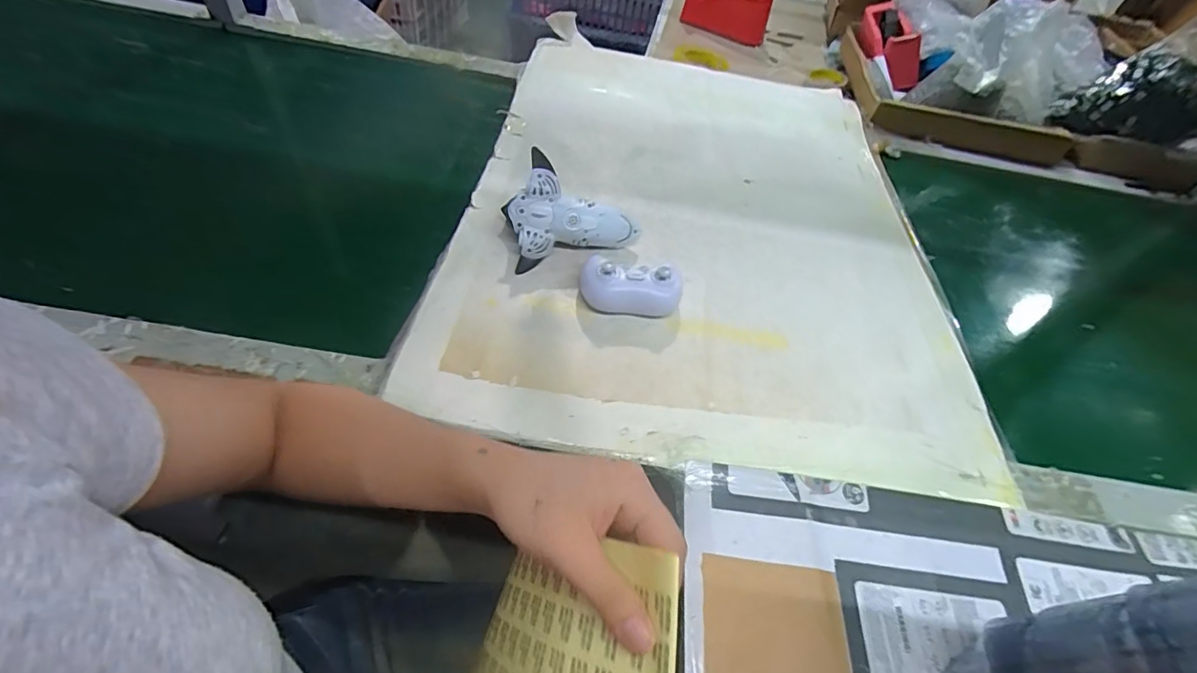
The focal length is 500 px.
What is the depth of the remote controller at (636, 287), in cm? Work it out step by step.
Edges: (579, 281), (682, 295)
Real span ≈ 11.3 cm
Span in the image = √((682 - 579)² + (295 - 281)²) = 104 px
Distance from the camera = focal length · real span / span in the image = 500 · 11.3 / 104 = 54.3 cm
